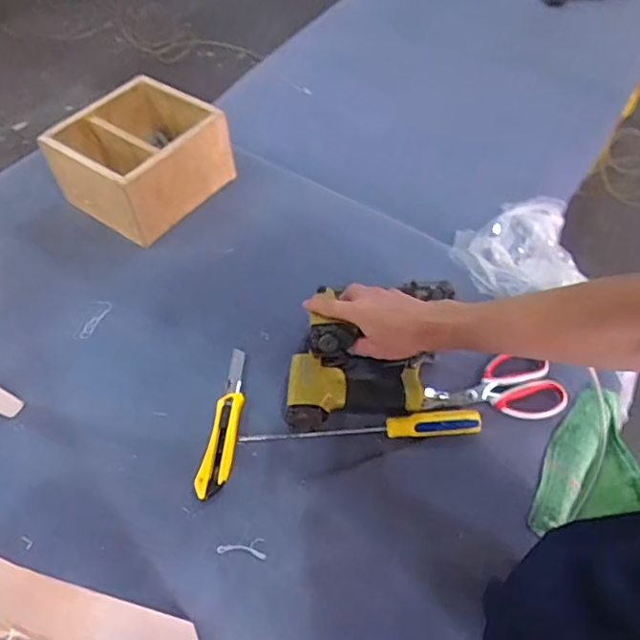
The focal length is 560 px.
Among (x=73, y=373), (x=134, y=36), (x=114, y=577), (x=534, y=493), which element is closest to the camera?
(x=114, y=577)

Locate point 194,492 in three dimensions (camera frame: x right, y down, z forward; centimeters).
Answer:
(-14.6, 20.0, 64.9)

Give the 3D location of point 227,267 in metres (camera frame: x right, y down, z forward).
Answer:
(-0.146, -0.082, 0.884)

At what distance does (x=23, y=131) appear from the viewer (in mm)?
2182

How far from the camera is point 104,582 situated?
59.0cm

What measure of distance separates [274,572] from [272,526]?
0.161ft

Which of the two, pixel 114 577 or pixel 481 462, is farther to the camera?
pixel 481 462

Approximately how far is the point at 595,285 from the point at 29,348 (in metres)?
0.709

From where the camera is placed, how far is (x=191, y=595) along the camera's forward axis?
23.23 inches

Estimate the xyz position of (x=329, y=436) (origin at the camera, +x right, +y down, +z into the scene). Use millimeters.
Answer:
(11, 145, 700)

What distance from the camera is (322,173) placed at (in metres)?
1.491

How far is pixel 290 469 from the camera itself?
0.675m

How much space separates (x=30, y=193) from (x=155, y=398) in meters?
0.428

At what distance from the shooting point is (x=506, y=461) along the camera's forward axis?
67.9 centimetres

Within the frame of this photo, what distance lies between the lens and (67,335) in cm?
78.7

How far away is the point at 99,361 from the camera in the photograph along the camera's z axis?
30.05 inches

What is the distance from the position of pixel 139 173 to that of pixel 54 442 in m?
0.379

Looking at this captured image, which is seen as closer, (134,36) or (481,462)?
(481,462)

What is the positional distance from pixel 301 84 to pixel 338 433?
0.809 metres

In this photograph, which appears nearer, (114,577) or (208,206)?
(114,577)

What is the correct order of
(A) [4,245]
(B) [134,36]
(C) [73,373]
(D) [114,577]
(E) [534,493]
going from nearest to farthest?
(D) [114,577] → (E) [534,493] → (C) [73,373] → (A) [4,245] → (B) [134,36]

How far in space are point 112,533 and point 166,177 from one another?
49.7cm

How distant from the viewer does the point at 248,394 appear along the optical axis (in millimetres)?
737
